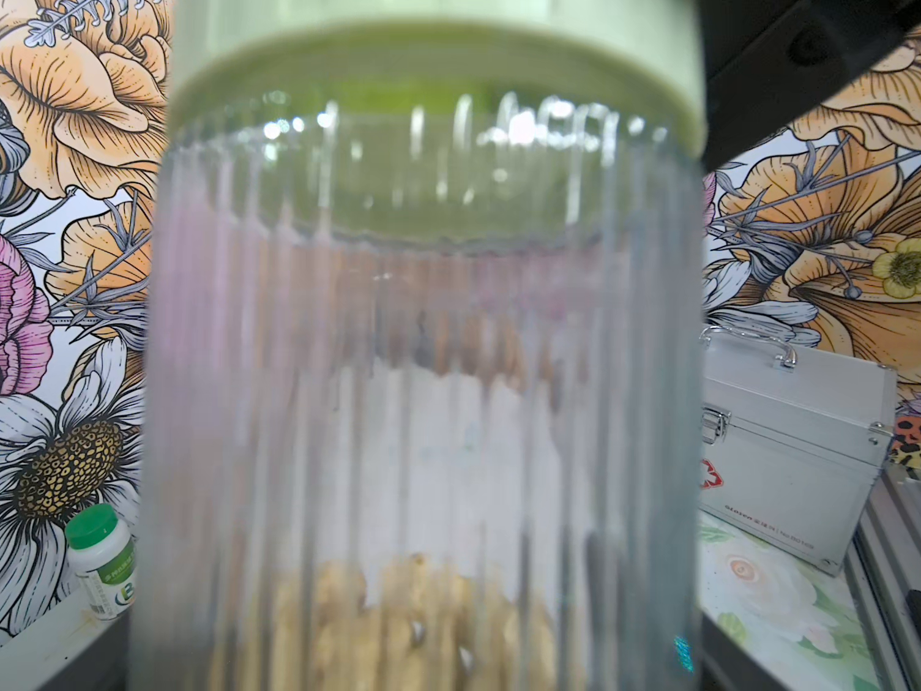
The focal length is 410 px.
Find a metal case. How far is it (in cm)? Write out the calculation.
Pixel: (794, 439)
Edge pixels: (764, 541), (808, 348)
Size in pixels = sqrt((808 - 764)^2 + (541 - 348)^2) = 198 px
Physical size ≈ 21.3 cm
Depth = focal length * physical size / size in pixels = 410 * 21.3 / 198 = 44.1 cm
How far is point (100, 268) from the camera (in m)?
0.452
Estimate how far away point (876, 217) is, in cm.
47.9
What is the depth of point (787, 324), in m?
0.551
